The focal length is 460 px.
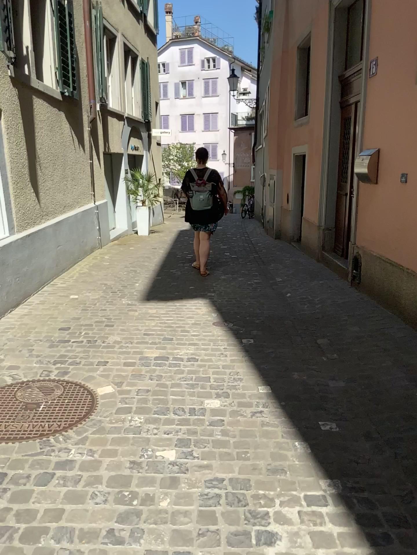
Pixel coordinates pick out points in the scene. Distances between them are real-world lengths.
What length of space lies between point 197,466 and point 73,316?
239cm

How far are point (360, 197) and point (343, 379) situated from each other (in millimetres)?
2522

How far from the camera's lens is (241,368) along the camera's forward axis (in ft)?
10.3

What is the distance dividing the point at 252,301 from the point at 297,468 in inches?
111

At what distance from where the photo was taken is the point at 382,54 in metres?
4.31

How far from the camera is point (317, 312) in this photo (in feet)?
14.4

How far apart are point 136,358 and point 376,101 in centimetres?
332

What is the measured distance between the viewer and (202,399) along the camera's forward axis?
269 cm

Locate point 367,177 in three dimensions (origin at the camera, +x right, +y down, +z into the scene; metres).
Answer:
(1.59, -0.99, 4.67)

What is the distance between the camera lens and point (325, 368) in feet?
10.3

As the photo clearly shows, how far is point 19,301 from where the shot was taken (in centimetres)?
435

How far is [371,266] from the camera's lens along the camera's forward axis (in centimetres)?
460

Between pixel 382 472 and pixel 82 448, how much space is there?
1.37 meters

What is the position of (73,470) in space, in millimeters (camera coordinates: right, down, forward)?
(-589, 847, 2012)

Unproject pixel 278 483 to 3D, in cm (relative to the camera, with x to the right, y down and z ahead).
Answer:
(29, 88, 197)

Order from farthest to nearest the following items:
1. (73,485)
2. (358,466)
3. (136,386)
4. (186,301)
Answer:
(186,301) → (136,386) → (358,466) → (73,485)

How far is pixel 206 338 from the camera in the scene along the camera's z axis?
3.70 m

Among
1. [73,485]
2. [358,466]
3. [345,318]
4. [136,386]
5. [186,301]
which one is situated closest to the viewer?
[73,485]

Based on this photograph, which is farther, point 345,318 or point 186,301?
point 186,301

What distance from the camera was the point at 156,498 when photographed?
1855 millimetres

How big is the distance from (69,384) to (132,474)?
3.36 feet

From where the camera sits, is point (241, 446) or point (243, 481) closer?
point (243, 481)

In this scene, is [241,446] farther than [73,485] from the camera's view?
Yes
